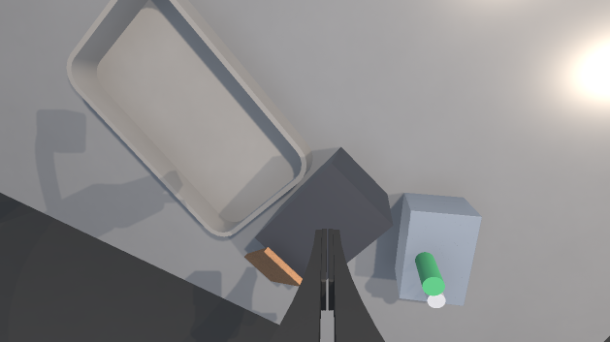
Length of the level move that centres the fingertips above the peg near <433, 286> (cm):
12.9 cm
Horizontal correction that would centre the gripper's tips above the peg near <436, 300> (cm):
16.2 cm
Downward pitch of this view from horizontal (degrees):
71 deg
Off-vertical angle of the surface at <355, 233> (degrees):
90 deg
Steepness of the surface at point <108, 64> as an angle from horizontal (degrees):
0 deg
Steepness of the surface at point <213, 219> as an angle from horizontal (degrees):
90 deg
